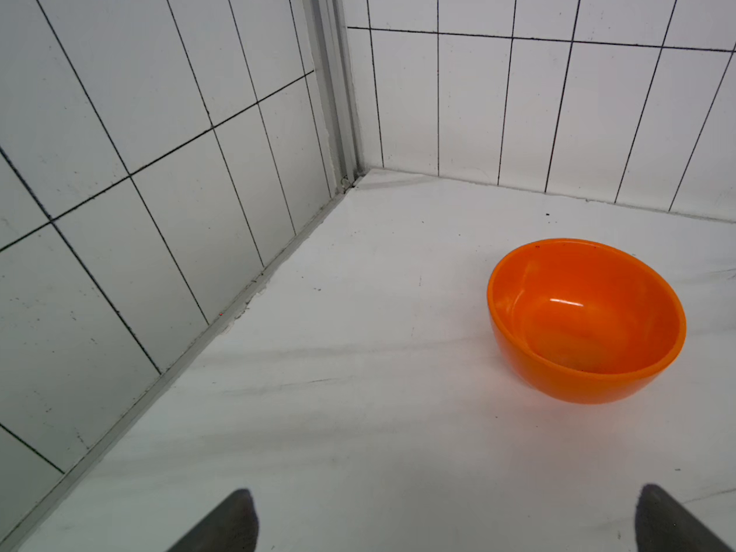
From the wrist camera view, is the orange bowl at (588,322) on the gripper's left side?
No.
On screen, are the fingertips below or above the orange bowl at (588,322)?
Below.
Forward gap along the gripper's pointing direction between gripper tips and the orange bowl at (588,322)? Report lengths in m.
0.172
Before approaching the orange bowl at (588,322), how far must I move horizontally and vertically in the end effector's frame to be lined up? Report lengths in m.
right 0.113, down 0.062
